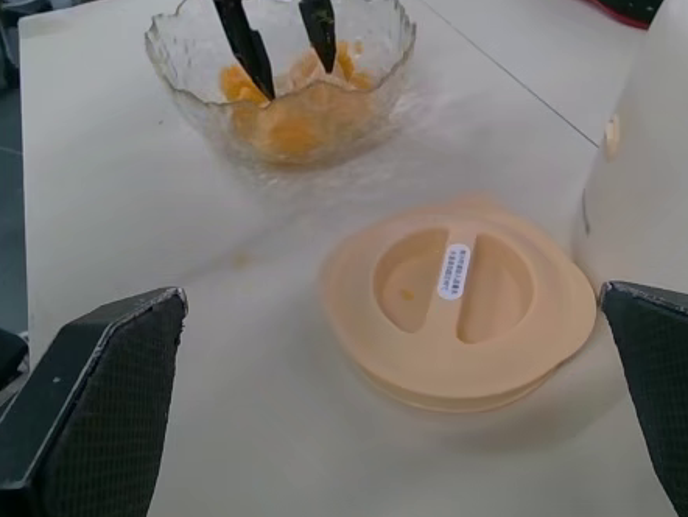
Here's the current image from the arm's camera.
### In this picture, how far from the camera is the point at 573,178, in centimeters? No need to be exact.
The distance between the lens and the point at 573,178 is 39 cm.

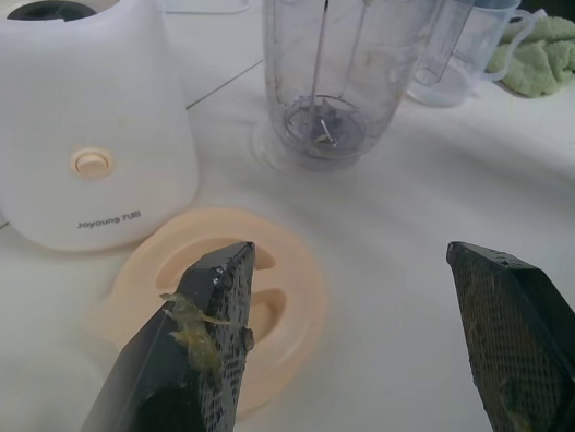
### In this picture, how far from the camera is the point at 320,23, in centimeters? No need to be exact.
The distance between the lens and the point at 320,23 is 25 cm.

